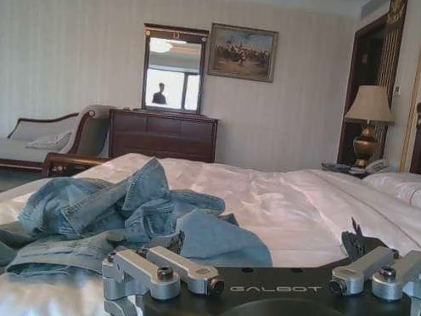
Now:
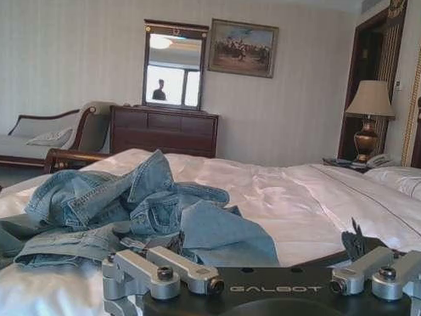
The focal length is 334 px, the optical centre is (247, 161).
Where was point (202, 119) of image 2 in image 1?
[201, 123]
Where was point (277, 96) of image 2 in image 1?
[277, 100]
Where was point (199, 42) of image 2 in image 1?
[199, 46]
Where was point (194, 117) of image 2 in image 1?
[194, 121]
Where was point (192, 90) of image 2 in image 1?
[192, 94]
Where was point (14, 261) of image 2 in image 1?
[6, 270]
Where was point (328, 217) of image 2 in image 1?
[325, 224]
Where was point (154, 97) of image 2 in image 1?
[154, 100]
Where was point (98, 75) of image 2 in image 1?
[98, 78]
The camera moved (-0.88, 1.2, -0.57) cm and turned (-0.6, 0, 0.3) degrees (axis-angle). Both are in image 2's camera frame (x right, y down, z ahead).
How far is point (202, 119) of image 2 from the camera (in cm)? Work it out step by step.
Match in image 1: (201, 123)
Lens distortion: small
With the camera's turn undone = (201, 123) rotated by (0.6, 0, -0.3) degrees = (201, 120)
Disparity in x = 201 - 202 = -1 px, too small to triangulate
Depth: about 364.8 cm
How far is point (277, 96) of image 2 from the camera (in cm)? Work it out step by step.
Match in image 1: (277, 100)
Lens distortion: small
With the camera's turn undone = (277, 100) rotated by (0.6, 0, -0.3) degrees = (277, 96)
Disparity in x = 277 - 277 = 0 px, too small to triangulate
Depth: about 416.5 cm
